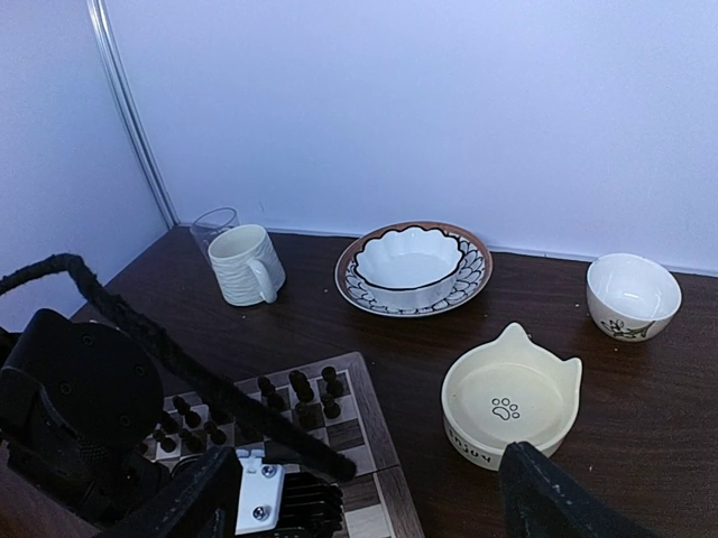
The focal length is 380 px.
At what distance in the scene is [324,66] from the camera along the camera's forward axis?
0.514 metres

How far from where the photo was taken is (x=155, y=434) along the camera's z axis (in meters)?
0.333

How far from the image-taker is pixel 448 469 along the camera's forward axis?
30.1cm

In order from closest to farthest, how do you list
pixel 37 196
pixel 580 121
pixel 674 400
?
pixel 674 400 < pixel 580 121 < pixel 37 196

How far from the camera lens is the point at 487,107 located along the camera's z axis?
46.1 cm

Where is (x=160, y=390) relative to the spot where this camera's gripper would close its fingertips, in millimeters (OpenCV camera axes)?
(-91, 0, 53)

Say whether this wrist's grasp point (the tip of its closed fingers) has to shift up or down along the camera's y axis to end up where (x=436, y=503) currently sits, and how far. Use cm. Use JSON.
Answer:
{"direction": "down", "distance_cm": 14.7}

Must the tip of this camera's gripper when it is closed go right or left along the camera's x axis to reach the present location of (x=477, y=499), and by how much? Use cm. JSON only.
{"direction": "right", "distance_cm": 9.4}

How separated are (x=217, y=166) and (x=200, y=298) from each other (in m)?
0.294

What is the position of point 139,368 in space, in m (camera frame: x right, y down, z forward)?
(-0.099, 0.045, 0.144)

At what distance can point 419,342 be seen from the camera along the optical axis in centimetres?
43.3

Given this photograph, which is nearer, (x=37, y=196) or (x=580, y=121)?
(x=580, y=121)

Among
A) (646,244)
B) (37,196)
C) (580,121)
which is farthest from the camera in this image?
(37,196)

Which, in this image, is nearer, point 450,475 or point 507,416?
point 450,475

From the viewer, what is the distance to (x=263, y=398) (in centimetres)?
36.6

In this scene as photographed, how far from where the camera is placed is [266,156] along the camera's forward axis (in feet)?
2.145

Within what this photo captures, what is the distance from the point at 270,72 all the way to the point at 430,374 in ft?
1.672

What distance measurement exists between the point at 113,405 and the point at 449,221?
0.537 metres

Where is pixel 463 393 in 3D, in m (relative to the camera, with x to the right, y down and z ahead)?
(0.096, 0.124, 0.345)

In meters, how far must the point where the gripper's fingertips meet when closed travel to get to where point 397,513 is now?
0.213

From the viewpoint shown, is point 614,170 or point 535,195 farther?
point 535,195

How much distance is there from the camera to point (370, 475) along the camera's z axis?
283 mm

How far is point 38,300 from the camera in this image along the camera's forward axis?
1.863ft

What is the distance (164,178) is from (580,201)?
863mm

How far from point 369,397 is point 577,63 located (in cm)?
46.0

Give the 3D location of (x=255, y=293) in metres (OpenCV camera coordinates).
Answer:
(-0.155, 0.039, 0.524)

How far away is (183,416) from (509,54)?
0.576 metres
